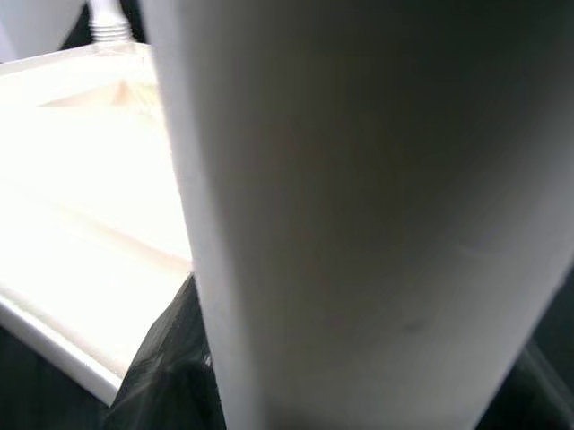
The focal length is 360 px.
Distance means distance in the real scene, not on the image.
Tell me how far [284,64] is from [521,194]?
0.115 ft

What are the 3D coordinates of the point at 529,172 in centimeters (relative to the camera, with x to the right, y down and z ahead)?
(3.1, -0.5, 4.6)

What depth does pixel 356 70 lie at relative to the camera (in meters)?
0.041

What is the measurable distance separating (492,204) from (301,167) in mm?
26

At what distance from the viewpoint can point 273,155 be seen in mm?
47

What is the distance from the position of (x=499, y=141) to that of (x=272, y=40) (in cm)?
3.0

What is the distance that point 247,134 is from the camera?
4.7 cm

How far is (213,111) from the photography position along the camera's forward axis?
0.048 m

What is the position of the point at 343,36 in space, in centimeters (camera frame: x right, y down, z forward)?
(0.6, -1.9, 4.0)

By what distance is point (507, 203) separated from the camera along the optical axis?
0.048 meters

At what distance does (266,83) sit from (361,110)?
12 millimetres

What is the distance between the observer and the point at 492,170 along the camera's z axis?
1.80 inches

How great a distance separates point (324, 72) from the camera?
0.042 meters

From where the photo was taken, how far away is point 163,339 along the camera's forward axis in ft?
0.202

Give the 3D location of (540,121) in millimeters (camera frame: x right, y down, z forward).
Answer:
(30, -11, 43)

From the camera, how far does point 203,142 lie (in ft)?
0.168

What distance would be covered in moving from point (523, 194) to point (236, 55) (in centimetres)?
4.1
